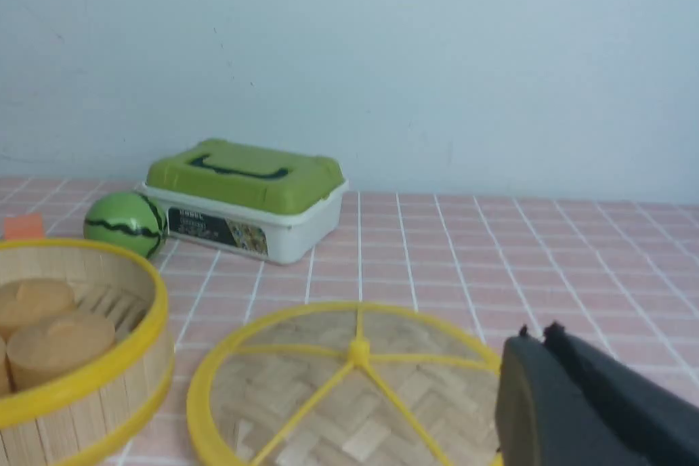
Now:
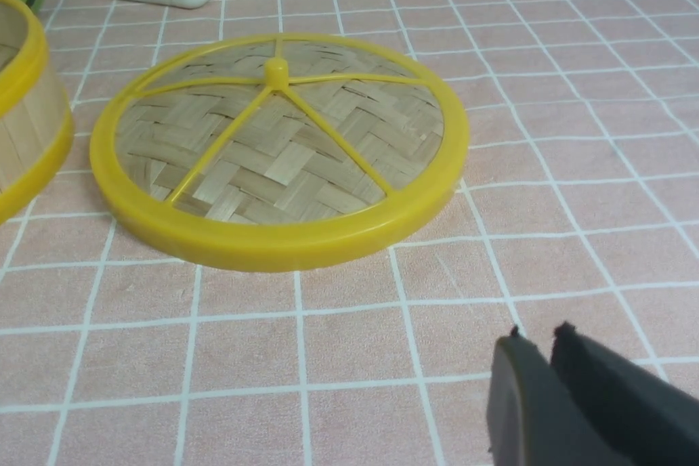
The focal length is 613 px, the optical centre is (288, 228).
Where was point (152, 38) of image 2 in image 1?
[248, 290]
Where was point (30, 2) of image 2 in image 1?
[151, 252]
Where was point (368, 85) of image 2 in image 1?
[440, 367]
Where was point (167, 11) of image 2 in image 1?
[263, 265]
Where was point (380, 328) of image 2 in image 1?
out of view
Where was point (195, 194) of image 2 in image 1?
[277, 460]
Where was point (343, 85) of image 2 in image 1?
[417, 364]
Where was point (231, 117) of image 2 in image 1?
[315, 386]
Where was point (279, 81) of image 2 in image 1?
[360, 357]
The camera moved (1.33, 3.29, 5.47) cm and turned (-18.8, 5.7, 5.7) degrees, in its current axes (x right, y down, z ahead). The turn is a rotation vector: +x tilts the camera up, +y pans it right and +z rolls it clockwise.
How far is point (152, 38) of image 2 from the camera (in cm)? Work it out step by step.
Same point in image 1: (248, 290)
Lens distortion: small
With the camera's turn undone = (248, 290) rotated by (18.8, -5.7, -5.7) degrees = (181, 93)
Shift in y = 93 - 38 = 55 px
Pixels from centre = 93 - 228 = -135 px
Depth = (focal length · move down - pixels from centre · move ahead) / shift = (613 · 3.29 - (-135) · 5.47) / 55 = (2016.77 - (-738.45)) / 55 = 2755.22 / 55 = 50.1 cm
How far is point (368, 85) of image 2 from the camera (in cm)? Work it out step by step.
Same point in image 1: (440, 367)
Lens distortion: small
With the camera's turn undone = (440, 367) rotated by (18.8, -5.7, -5.7) degrees = (377, 151)
Shift in y = 151 - 85 = 66 px
Pixels from centre = 151 - 228 = -77 px
Depth = (focal length · move down - pixels from centre · move ahead) / shift = (613 · 3.29 - (-77) · 5.47) / 66 = (2016.77 - (-421.19)) / 66 = 2437.96 / 66 = 36.9 cm
